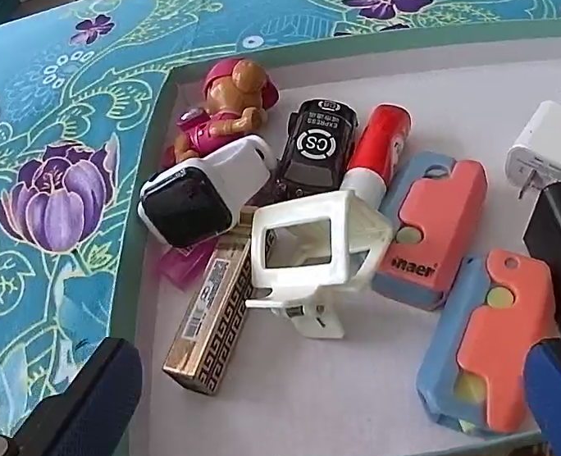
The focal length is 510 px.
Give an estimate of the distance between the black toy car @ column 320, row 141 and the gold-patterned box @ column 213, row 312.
It's about 0.089 meters.
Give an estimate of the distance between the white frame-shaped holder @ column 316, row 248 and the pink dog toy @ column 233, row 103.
It's about 0.099 meters.
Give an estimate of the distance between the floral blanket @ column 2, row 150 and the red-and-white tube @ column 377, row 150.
It's about 0.263 meters.
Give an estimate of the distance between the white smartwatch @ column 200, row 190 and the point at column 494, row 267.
It's about 0.118 meters.
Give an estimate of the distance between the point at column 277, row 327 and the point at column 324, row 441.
It's about 0.051 meters.
